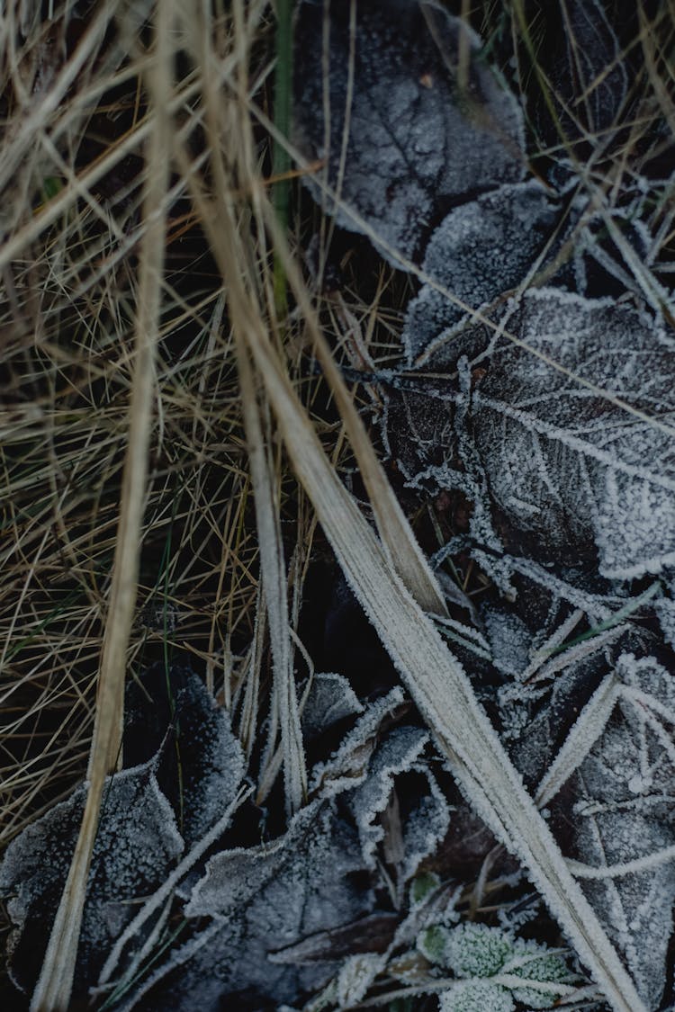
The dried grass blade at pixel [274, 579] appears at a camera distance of 19.1 centimetres.
